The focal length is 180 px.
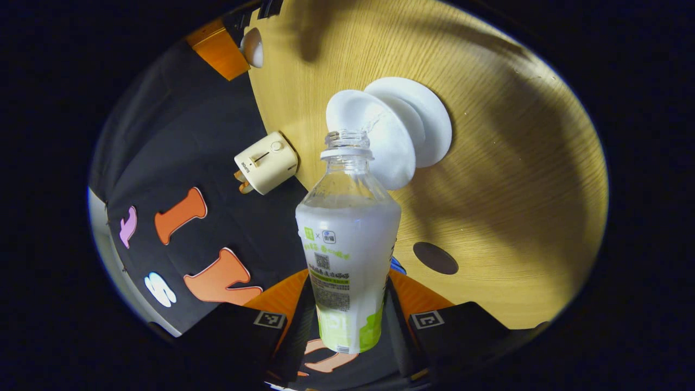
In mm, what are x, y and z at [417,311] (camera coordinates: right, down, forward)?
(39, 71, 71)

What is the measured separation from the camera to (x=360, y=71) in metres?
0.116

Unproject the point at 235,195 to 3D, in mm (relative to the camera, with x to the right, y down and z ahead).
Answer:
(-412, -10, 552)

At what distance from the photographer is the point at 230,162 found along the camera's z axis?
1.841 ft

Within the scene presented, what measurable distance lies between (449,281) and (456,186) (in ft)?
0.754

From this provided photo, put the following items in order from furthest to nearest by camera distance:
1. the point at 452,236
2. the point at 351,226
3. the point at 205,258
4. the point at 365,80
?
the point at 205,258
the point at 452,236
the point at 365,80
the point at 351,226

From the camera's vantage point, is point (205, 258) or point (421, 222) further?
point (205, 258)

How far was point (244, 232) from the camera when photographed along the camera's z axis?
0.543m

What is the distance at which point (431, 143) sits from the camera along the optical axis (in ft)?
0.370

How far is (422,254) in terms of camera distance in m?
0.258

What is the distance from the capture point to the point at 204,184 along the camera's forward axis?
0.505 metres

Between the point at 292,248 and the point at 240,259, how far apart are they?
21.2cm

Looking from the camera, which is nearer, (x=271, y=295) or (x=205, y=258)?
(x=271, y=295)

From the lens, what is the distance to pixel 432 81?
83 mm

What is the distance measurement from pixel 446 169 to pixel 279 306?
0.171 metres

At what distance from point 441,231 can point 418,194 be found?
0.207ft

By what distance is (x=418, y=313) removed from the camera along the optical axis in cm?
6.6

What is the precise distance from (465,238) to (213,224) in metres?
0.722

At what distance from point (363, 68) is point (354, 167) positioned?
110 mm

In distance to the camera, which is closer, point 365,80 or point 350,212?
point 350,212

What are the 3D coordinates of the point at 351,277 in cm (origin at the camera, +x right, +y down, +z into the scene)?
(0.3, 5.0, 8.6)

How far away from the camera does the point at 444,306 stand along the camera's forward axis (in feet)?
0.233

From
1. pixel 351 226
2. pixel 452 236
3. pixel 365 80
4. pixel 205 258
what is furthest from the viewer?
pixel 205 258
